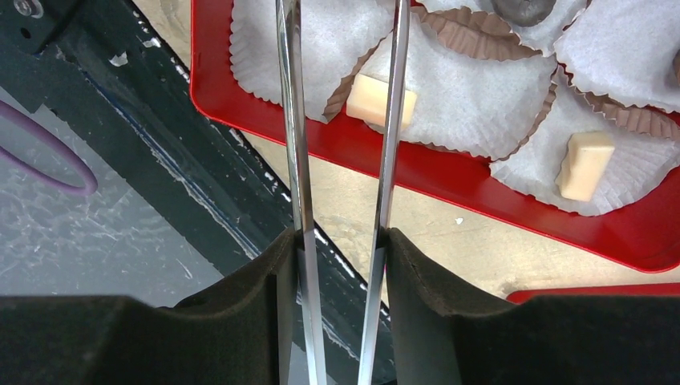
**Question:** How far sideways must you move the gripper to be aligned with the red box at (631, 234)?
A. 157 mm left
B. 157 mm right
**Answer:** B

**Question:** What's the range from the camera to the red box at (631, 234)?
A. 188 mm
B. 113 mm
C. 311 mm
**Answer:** A

